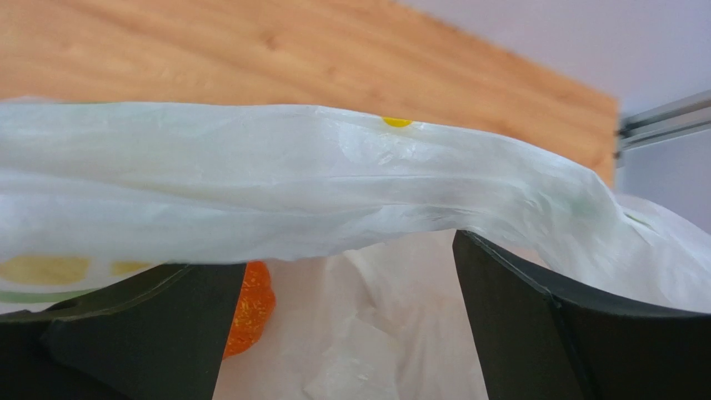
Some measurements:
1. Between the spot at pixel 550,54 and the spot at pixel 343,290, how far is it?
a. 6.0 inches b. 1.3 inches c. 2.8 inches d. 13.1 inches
d
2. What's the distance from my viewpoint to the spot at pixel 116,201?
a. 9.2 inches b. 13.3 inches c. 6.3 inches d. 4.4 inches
a
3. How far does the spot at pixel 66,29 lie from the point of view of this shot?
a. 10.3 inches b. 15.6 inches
a
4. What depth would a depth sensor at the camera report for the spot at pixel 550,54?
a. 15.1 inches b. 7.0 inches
a
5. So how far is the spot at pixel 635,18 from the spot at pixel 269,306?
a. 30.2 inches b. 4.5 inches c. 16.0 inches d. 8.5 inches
c
